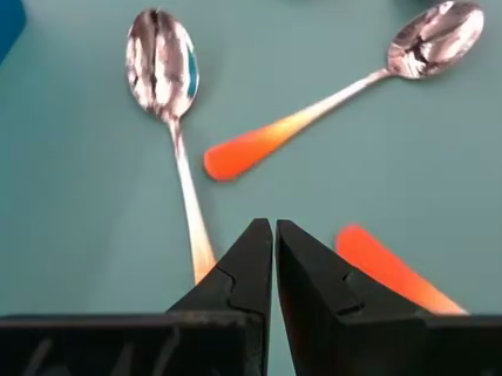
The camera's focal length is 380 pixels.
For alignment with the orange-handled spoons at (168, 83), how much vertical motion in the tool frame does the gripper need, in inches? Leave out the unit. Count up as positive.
+1.3

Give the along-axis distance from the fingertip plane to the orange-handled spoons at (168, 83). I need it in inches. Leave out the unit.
3.1

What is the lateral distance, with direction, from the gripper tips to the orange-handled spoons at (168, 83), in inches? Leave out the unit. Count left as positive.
+1.7

